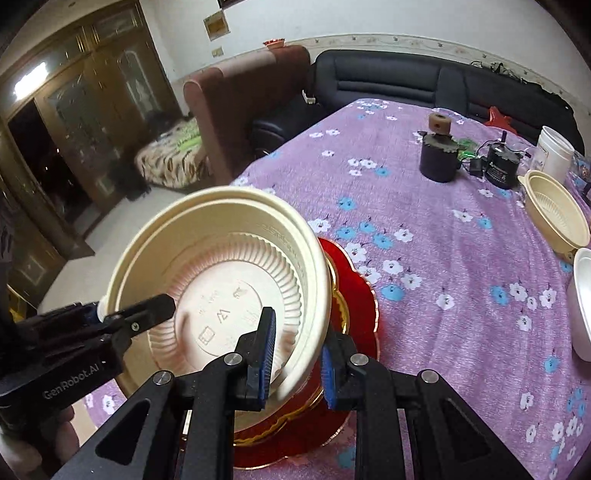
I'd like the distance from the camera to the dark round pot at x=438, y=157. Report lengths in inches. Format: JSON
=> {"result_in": 10.6}
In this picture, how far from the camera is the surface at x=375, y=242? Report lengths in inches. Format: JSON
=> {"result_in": 9.6}
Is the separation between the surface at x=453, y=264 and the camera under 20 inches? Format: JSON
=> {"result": true}
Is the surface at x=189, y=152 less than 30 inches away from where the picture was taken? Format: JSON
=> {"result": false}
